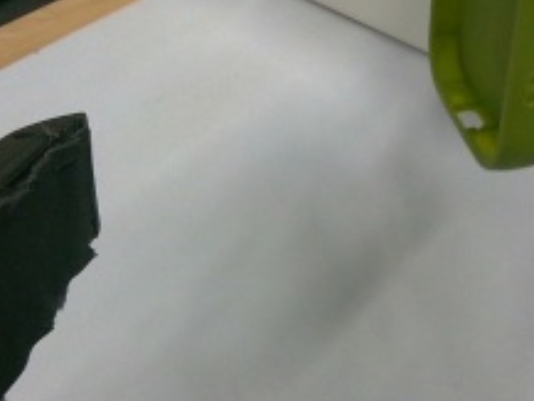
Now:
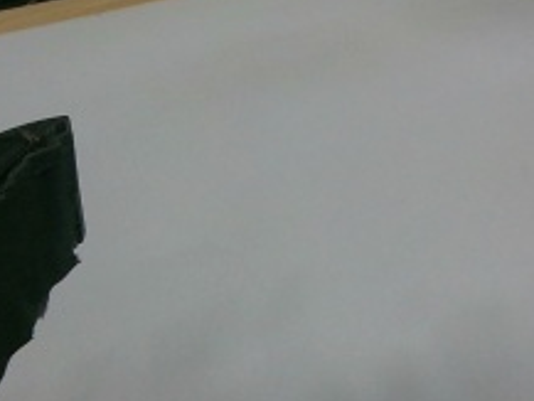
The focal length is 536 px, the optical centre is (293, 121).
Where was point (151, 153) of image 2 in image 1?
out of view
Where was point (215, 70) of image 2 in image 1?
out of view
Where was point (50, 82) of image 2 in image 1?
out of view
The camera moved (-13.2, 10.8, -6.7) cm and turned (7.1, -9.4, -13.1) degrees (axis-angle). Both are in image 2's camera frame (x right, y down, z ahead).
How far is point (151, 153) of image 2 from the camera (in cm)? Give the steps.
Match in image 1: out of view, so can't triangulate
Depth: about 28.1 cm
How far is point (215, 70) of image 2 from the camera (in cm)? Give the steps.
Match in image 1: out of view, so can't triangulate
Depth: about 35.0 cm
